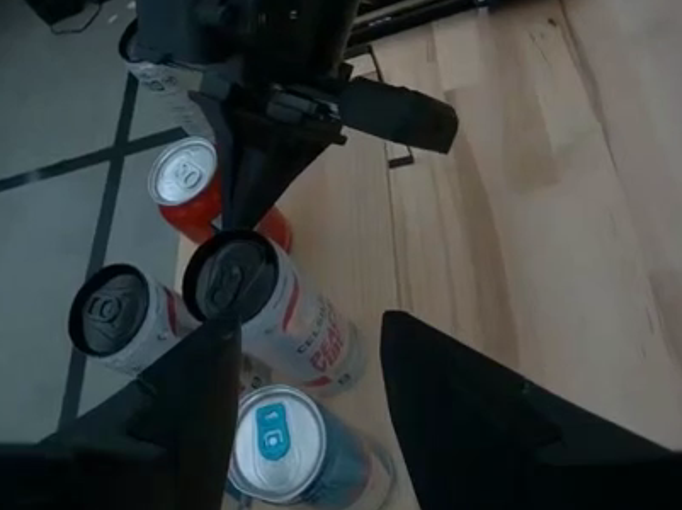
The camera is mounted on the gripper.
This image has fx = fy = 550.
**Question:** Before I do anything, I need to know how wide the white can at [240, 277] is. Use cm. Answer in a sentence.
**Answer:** From the image, the width of the white can at [240, 277] is estimated at 4.7 cm.

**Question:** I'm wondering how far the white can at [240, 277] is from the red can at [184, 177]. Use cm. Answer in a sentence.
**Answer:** The distance from the red can at [184, 177] to the white can at [240, 277] is 12.2 cm.

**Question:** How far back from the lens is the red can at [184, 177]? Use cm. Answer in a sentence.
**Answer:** Looking through the camera, the red can at [184, 177] is about 37.0 cm away.

